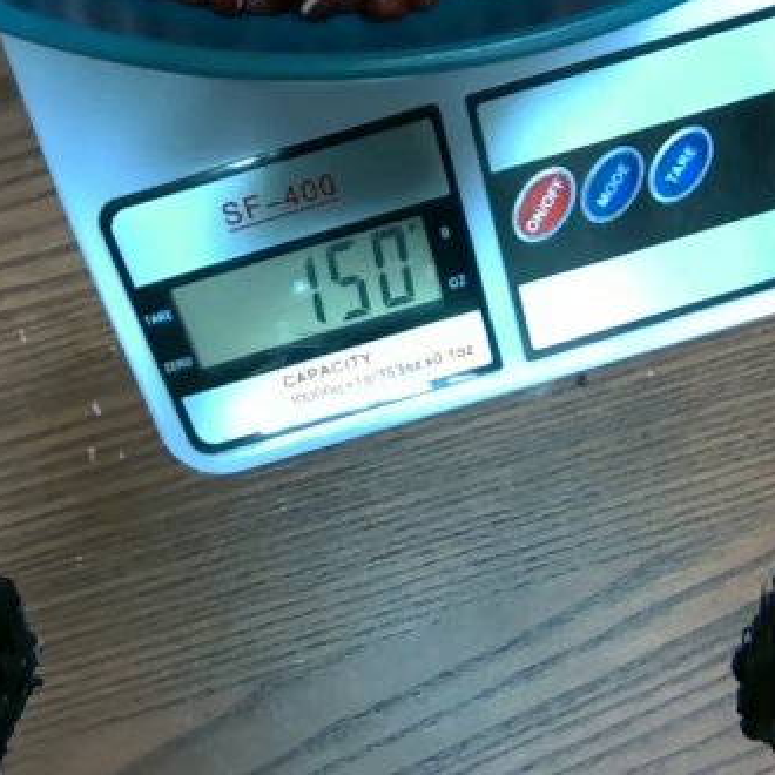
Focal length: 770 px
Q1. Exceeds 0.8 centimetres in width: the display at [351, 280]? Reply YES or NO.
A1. YES

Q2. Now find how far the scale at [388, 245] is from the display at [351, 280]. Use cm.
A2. 1.0

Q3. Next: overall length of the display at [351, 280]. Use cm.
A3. 5.2

